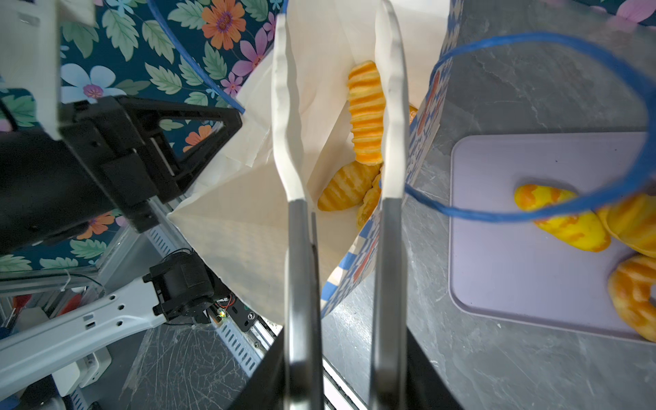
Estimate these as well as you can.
How far from the camera would you say point [610, 186] is in millimeters?
Answer: ~335 mm
Which of point [330, 298] and point [473, 338] is at the front, depth-wise?
Answer: point [330, 298]
Who's farther from the camera here, point [227, 273] or point [543, 344]?
Answer: point [543, 344]
How far from point [543, 344] is point [227, 273] in millimeters?
Answer: ~435 mm
